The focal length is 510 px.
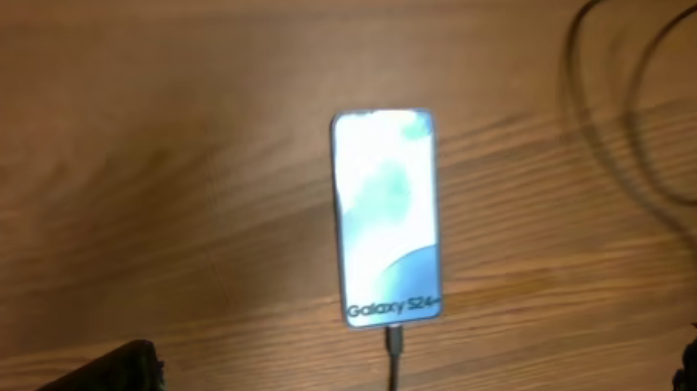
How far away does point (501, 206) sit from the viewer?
0.398m

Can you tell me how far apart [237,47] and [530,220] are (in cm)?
26.1

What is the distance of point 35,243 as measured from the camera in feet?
1.156

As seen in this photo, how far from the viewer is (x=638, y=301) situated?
423mm

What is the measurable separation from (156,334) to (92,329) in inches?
1.57

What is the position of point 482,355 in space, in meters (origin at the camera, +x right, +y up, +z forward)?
(0.109, -0.131, 0.404)

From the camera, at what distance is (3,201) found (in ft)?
1.143

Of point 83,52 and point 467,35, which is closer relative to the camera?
point 83,52

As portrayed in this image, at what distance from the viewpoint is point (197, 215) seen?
14.38 inches

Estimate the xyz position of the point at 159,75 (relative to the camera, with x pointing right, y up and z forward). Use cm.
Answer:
(-12.6, 8.1, 35.7)

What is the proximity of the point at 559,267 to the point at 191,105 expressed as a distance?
1.025 ft

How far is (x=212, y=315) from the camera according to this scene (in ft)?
1.216

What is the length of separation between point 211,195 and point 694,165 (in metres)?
0.412

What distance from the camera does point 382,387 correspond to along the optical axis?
393 millimetres

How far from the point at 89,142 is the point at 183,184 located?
0.064 metres

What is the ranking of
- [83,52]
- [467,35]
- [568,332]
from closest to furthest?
[83,52]
[467,35]
[568,332]

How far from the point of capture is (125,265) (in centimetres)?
36.1

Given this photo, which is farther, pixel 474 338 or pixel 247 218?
pixel 474 338

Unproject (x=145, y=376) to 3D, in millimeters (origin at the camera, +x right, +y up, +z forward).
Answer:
(-34, -31, 90)

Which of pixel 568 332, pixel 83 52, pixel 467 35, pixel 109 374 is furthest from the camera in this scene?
pixel 568 332

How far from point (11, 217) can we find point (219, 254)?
0.424 feet

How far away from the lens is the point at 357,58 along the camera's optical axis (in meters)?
0.375

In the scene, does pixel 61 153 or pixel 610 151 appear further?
pixel 610 151
